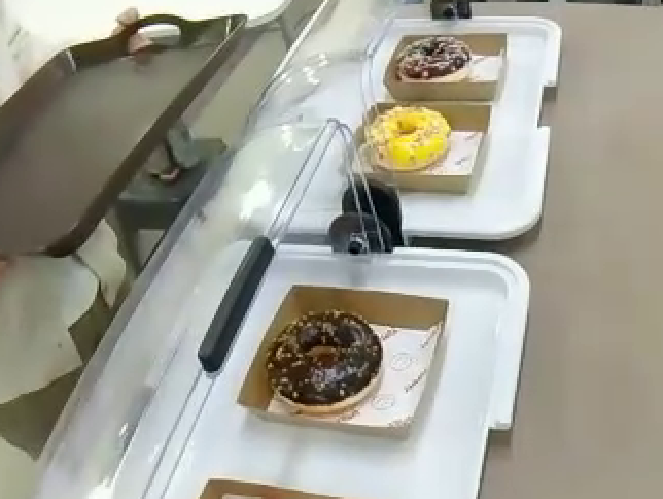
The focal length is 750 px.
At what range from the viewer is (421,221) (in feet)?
2.28

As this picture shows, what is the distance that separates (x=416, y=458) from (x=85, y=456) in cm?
24.9

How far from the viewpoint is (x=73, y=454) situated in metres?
0.39

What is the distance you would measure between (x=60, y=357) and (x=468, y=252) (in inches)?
18.32

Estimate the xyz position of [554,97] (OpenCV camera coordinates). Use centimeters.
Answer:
(26.2, -18.6, 85.6)

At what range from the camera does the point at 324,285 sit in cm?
65.6

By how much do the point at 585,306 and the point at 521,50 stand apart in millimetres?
446

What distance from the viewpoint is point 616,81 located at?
34.05 inches

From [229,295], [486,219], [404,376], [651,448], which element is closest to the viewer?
[229,295]

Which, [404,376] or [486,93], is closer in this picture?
[404,376]

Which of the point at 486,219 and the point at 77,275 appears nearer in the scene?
the point at 486,219

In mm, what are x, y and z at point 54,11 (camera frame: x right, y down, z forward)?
(-621, -532, 1532)

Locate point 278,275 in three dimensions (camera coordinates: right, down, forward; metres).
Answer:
(-0.048, 0.023, 0.679)

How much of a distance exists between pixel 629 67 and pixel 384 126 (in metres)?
0.34

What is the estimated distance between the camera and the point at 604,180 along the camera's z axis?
726mm

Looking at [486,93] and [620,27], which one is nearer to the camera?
[486,93]

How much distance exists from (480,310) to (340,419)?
0.15 m

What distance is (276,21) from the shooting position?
1.29 meters

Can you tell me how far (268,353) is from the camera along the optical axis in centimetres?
59.7

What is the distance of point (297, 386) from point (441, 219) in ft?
0.77

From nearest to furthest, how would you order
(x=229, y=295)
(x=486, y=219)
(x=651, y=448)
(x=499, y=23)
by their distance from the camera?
(x=229, y=295) → (x=651, y=448) → (x=486, y=219) → (x=499, y=23)

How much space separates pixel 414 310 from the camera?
2.009 feet

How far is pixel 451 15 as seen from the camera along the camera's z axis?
3.228ft
